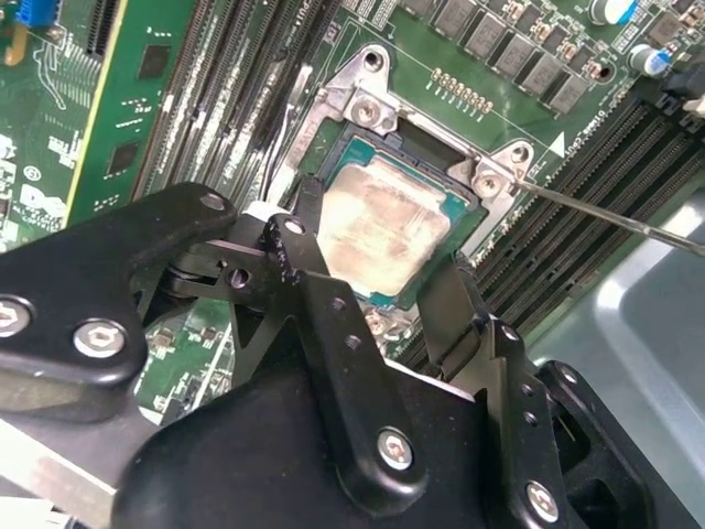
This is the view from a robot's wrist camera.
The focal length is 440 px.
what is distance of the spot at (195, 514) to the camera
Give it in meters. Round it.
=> Approximately 0.05 meters.
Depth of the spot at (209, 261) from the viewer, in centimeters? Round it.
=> Approximately 10 centimeters.
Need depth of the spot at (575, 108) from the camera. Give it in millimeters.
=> Approximately 135 millimeters.
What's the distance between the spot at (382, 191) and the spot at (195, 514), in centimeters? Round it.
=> Approximately 11 centimeters.
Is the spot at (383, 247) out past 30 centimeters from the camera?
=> No.
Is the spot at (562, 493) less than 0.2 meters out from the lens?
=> Yes.
